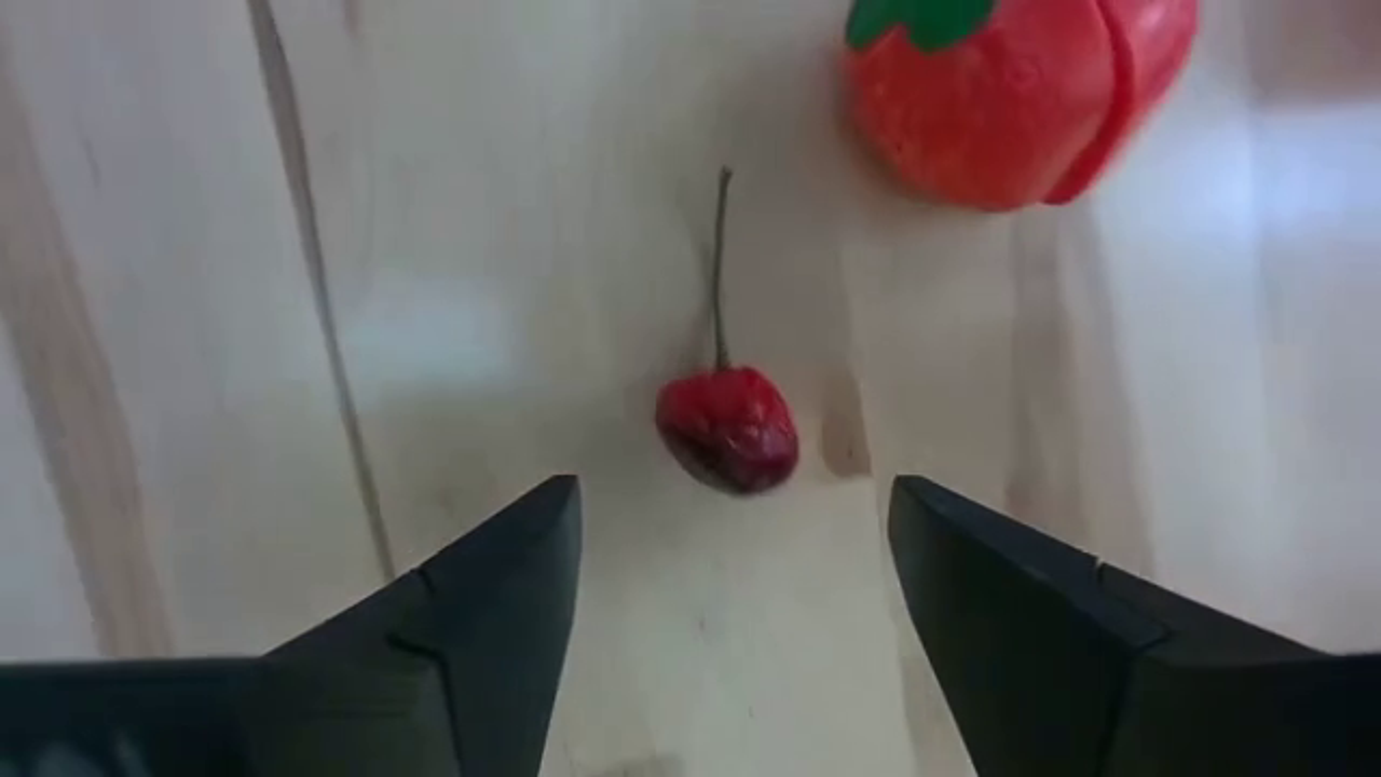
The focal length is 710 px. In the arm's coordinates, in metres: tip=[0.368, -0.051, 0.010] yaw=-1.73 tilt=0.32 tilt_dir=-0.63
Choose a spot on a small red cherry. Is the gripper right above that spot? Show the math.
Small red cherry: pixel (726, 428)
Going straight down, the gripper lands at: (749, 500)
Gap right in the image ≈ -0.004 m
Gap up in the image ≈ 0.013 m
Image right, in the arm's axes = (cos(yaw), sin(yaw)) = (cos(-1.73), sin(-1.73)) = (-0.159, -0.987)
Image up, in the arm's axes = (-sin(yaw), cos(yaw)) = (0.987, -0.159)
Move = gap right × image right + gap up × image up = -0.004 × (-0.159, -0.987) + 0.013 × (0.987, -0.159) = (0.013, 0.002) m
Target = tip + move = (0.368, -0.051) + (0.013, 0.002) = (0.381, -0.049) m
Length of the move = √(0.013² + 0.002²) = 0.013 m
Lined up (within 0.02 m)? 0.013 < 0.02, so yes
